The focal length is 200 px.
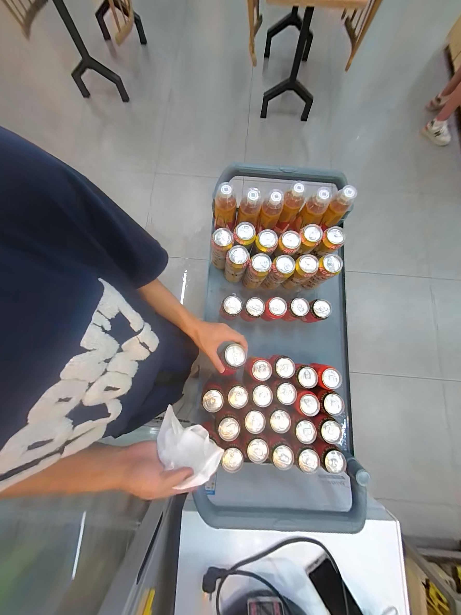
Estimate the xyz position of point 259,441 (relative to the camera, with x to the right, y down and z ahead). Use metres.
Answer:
(0.076, 0.347, 0.506)

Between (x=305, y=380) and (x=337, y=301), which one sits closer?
(x=305, y=380)

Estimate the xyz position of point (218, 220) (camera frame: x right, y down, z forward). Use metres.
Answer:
(-0.039, -0.284, 0.638)

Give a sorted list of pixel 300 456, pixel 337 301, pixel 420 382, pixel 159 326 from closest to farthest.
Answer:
pixel 159 326
pixel 300 456
pixel 337 301
pixel 420 382

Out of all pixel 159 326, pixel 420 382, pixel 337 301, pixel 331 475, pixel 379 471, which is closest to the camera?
pixel 159 326

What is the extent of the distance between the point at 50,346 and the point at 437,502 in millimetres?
2223

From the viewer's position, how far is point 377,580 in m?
0.53

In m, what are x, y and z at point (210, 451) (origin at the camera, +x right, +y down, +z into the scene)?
(-0.038, 0.282, 0.383)

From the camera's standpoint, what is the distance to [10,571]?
471mm

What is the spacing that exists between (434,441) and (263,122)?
127.26 inches

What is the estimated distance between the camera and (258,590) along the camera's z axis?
19.94 inches

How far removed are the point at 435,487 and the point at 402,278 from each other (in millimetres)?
1447

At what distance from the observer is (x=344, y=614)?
0.51 m

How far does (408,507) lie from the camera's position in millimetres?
1252

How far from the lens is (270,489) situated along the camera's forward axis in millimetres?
702

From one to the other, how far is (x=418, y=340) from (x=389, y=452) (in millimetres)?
830

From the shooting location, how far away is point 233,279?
2.111 feet

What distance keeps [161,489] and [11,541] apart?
0.62 meters

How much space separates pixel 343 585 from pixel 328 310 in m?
0.74

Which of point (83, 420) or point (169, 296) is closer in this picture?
point (83, 420)

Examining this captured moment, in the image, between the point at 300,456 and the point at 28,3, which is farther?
the point at 28,3

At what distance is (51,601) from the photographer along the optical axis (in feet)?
1.41

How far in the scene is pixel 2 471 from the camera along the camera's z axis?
7.66 inches
